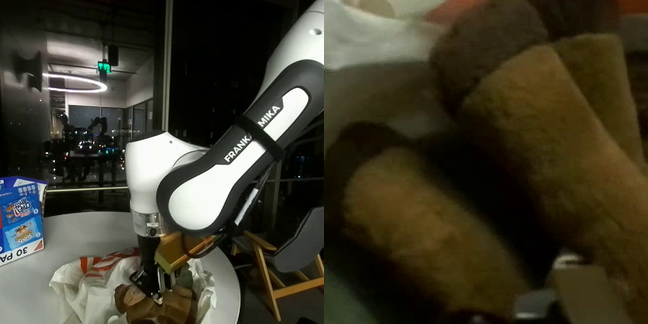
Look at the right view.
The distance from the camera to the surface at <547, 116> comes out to 0.126 m.
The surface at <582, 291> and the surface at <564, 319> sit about 0.007 m from each other.
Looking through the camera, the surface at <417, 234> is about 0.136 m away.
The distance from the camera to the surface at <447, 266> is 0.134 m.
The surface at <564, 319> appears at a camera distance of 0.117 m.
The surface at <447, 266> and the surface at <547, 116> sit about 0.036 m from each other.
